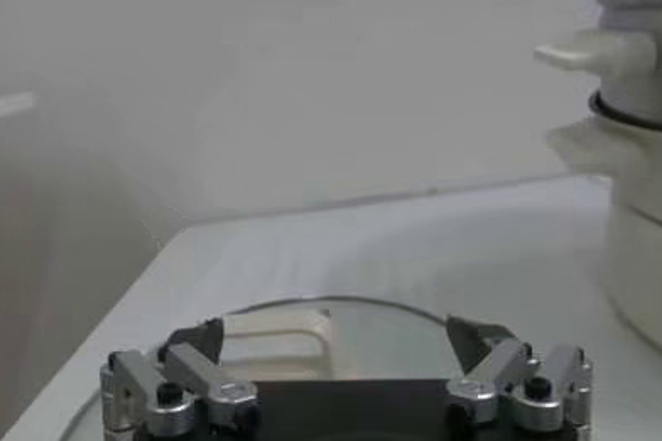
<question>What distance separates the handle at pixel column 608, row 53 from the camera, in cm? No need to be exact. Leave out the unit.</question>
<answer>29</answer>
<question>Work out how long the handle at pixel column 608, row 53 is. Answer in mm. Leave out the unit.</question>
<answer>69</answer>
